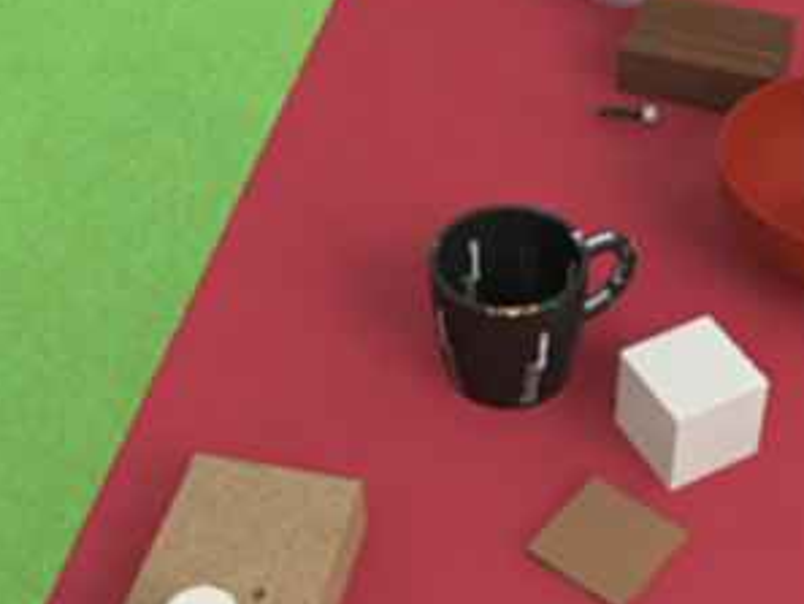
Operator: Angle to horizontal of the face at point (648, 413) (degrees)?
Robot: 89
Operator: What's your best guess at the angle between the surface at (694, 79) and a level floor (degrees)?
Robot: 89
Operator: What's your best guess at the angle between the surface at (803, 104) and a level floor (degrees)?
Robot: 82
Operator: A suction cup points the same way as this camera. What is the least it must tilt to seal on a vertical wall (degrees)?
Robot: 45
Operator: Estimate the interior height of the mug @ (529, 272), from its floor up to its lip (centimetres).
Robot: 6.9
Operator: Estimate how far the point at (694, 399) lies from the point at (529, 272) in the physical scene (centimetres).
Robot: 12.1
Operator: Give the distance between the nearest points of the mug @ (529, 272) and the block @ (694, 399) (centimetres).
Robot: 2.7
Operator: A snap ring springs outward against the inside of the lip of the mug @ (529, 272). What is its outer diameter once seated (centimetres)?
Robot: 6.7
